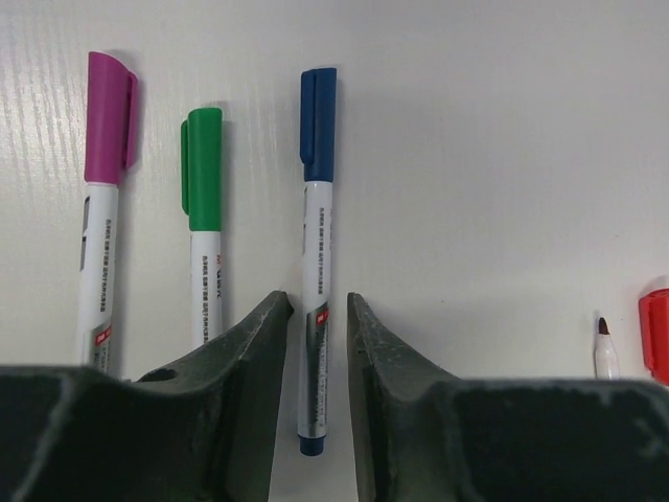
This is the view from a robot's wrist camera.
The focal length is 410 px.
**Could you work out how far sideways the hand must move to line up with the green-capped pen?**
That's 4.6 cm to the left.

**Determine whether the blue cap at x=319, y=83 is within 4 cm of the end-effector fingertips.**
Nope.

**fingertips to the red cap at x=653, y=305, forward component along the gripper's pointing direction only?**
Around 1.4 cm to go.

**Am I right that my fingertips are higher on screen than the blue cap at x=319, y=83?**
Nope.

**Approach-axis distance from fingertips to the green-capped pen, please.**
3.7 cm more.

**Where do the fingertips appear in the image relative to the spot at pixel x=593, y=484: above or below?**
In the image, the fingertips are above the spot at pixel x=593, y=484.

